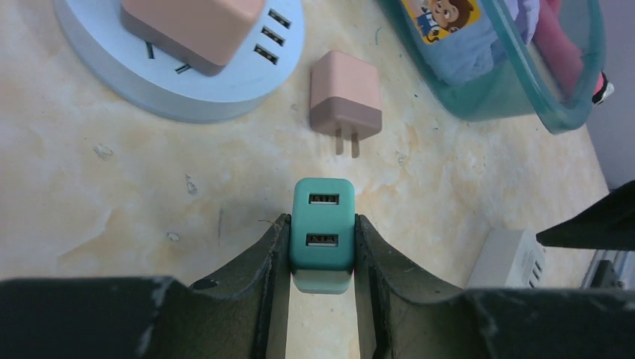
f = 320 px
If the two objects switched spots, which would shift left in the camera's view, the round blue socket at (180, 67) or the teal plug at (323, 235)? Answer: The teal plug
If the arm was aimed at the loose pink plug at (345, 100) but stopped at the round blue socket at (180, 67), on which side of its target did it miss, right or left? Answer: Left
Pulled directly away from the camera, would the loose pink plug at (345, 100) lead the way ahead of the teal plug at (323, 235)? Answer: Yes
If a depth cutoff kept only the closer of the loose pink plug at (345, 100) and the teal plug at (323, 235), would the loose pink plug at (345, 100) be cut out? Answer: Yes
